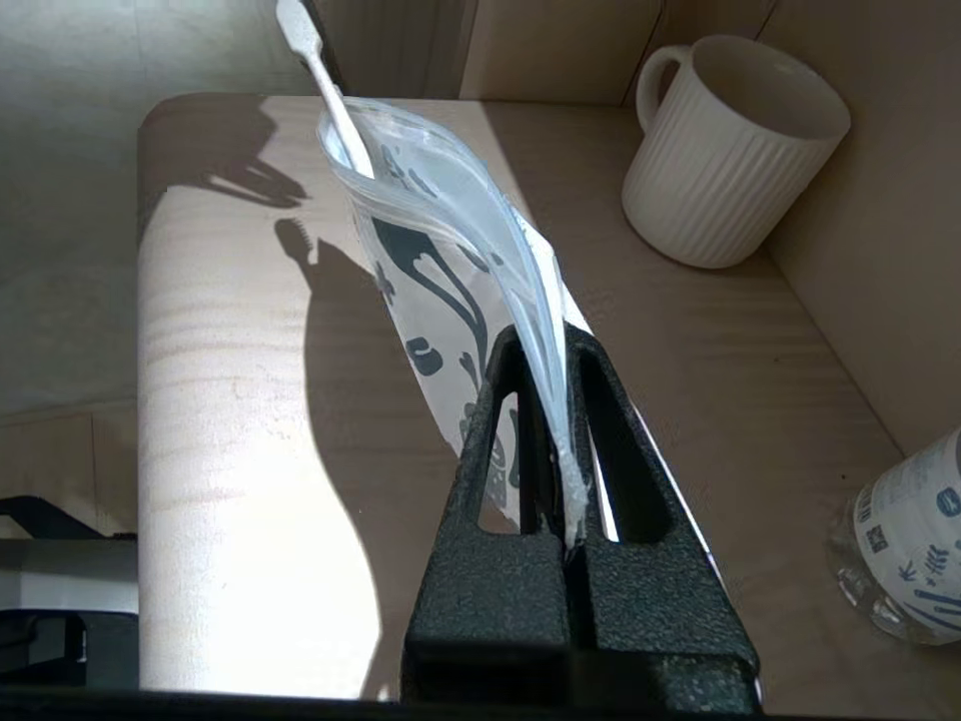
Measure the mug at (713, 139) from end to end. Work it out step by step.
Physical span ≈ 12.5 cm
Endpoints: (640, 234), (781, 52)
Span in pixels = sqrt((781 - 640)^2 + (234 - 52)^2) = 230 px
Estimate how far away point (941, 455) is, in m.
0.24
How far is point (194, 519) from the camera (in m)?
0.24
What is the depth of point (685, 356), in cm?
34.1
